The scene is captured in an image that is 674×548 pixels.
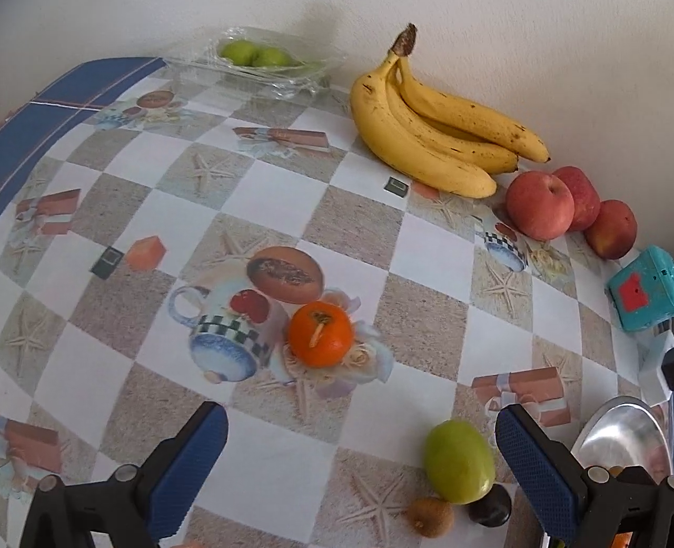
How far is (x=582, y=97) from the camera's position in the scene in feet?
0.88

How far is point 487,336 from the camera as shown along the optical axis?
0.716 feet

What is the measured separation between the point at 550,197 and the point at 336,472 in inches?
11.44

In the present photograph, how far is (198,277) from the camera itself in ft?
0.66

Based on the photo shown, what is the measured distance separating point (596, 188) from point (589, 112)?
11.9 centimetres

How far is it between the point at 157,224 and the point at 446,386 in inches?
9.29

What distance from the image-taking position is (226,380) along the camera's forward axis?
0.562 ft

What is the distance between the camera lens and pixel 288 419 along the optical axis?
16.7cm

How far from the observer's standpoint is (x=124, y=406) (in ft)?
0.49

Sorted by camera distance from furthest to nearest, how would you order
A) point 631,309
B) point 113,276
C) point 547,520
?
point 631,309, point 113,276, point 547,520

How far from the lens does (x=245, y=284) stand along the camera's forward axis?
0.20 metres

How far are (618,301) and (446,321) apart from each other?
25.8 cm

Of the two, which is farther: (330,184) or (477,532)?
(330,184)

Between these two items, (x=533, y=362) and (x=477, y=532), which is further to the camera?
(x=533, y=362)

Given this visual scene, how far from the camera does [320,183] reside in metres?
0.26

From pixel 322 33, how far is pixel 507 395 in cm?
43.3

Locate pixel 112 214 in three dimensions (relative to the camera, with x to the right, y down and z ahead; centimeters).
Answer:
(-18.0, -5.3, 21.2)

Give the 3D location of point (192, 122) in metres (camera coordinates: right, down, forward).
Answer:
(-0.148, -0.158, 0.282)

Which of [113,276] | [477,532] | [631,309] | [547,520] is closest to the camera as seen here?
[547,520]

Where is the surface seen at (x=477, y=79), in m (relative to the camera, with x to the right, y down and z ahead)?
(0.161, -0.239, 0.312)

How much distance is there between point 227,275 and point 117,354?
0.296 feet

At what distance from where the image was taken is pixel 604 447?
182 millimetres

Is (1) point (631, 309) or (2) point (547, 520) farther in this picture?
(1) point (631, 309)
